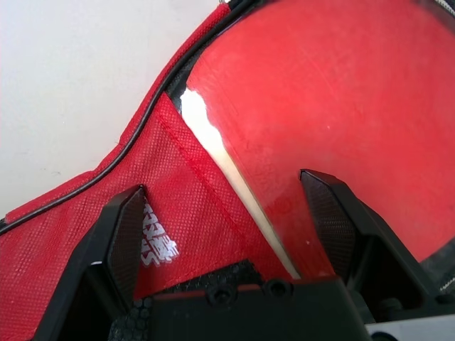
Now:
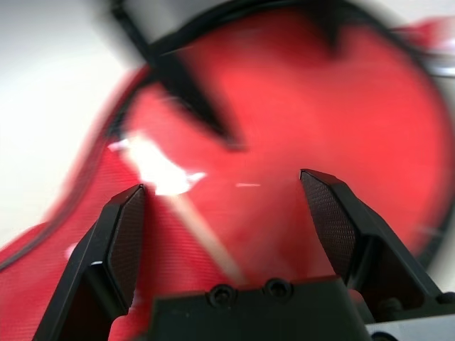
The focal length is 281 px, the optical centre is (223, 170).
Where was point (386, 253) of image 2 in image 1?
on the gripper
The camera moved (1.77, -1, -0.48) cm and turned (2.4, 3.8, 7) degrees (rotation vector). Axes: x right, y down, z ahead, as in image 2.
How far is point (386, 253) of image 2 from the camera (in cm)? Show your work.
Match in image 1: it moves with the camera, so can't triangulate
Depth ≈ 7.7 cm
